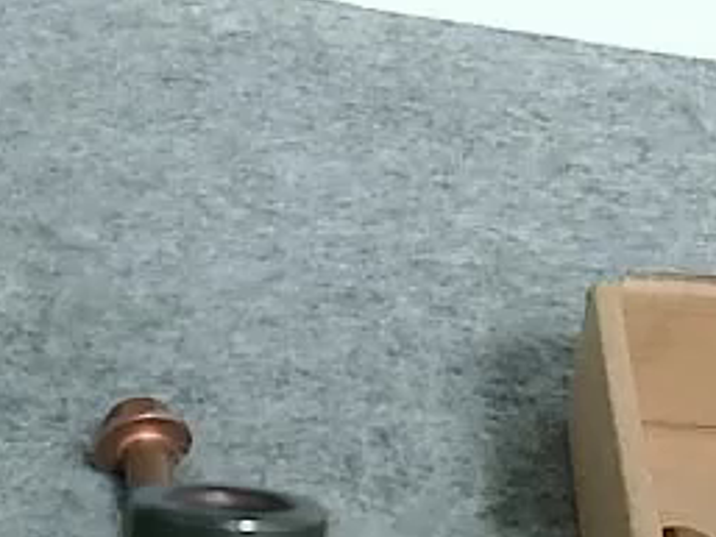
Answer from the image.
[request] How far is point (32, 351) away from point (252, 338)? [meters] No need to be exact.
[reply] 0.05
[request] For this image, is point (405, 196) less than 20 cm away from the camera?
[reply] no
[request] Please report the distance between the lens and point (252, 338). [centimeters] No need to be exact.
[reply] 30
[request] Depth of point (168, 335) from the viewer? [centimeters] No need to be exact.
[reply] 30
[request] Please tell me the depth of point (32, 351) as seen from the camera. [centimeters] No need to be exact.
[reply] 29
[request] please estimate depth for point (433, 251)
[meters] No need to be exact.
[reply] 0.34
